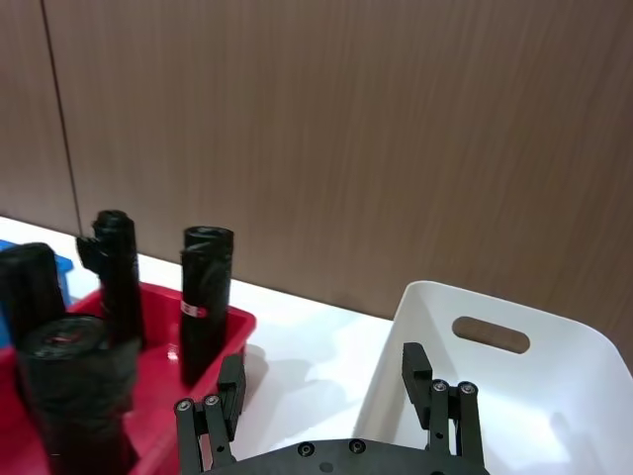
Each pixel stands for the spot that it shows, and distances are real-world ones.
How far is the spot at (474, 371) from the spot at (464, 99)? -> That's roughly 30.1 centimeters.
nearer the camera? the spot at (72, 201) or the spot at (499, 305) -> Pretty sure it's the spot at (499, 305).
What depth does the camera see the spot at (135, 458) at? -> The depth is 29.7 centimeters.
